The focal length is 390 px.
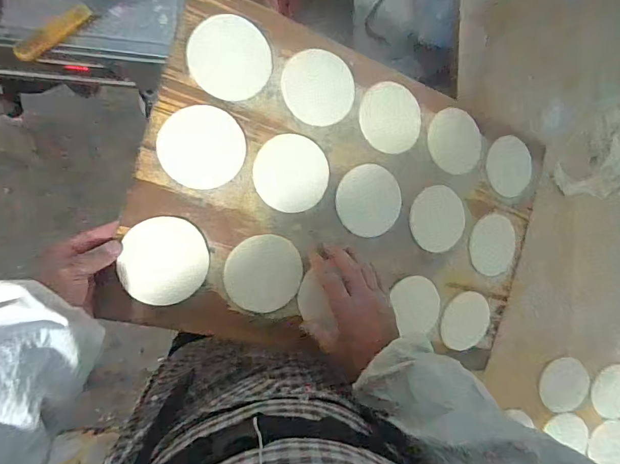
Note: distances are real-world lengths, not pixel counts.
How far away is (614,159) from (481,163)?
239mm

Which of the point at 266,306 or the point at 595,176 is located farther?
the point at 595,176

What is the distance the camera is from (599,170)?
61.9 centimetres

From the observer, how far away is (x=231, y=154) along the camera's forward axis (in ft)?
1.477

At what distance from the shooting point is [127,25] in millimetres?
542

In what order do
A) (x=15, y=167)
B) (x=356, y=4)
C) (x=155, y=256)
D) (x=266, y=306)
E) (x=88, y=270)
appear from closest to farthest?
1. (x=88, y=270)
2. (x=155, y=256)
3. (x=266, y=306)
4. (x=356, y=4)
5. (x=15, y=167)

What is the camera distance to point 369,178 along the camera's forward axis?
1.656ft

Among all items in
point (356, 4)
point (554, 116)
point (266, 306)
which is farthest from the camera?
point (356, 4)

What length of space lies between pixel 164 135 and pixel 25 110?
0.894 metres

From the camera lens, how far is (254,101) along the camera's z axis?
0.458 m

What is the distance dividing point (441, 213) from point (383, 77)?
0.672 ft

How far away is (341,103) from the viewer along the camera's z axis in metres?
0.487

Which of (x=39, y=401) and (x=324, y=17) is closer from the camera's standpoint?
(x=39, y=401)

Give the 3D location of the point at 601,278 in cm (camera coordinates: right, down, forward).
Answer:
(51.1, 8.1, 67.1)

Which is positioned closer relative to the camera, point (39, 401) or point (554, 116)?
point (39, 401)

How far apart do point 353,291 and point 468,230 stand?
23.2 centimetres

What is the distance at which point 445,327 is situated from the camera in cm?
58.6

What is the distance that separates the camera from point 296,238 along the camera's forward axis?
1.614 ft

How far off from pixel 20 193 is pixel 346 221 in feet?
3.393

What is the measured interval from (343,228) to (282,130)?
14.8 cm

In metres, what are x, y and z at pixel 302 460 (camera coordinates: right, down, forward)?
(-0.005, 0.152, 0.268)

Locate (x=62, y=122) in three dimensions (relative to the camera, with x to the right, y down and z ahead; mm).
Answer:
(-685, -306, 1082)

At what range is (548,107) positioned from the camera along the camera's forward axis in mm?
618
